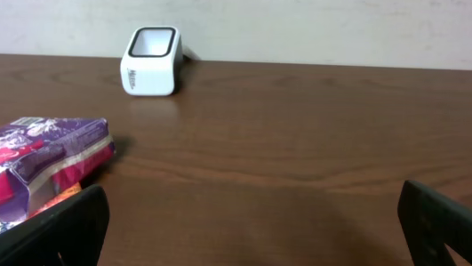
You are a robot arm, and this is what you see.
Operator: left or right of the gripper, the large packet at (29, 159)?
Robot: left
Operator: What's the along-axis gap between the gripper tips and the large packet at (29, 159)? Answer in millimeters. Number only.
Robot: 133
